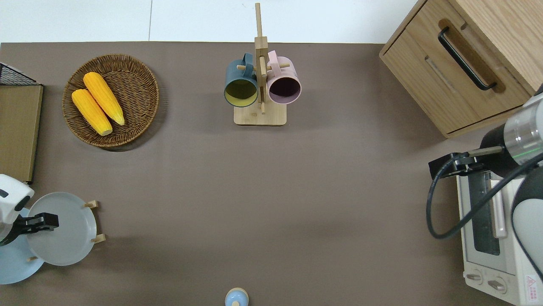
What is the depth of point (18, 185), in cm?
54.0
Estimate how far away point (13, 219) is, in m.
0.531
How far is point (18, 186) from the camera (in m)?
0.539
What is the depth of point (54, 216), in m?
0.650
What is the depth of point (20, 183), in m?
0.543
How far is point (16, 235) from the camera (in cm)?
57.0
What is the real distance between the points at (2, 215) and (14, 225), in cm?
6.2
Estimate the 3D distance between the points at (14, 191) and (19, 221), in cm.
8.0
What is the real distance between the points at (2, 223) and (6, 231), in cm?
2.7
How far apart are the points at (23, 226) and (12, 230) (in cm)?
3.8
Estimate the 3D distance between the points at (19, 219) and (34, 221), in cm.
3.5
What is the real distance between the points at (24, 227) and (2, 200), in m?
0.104
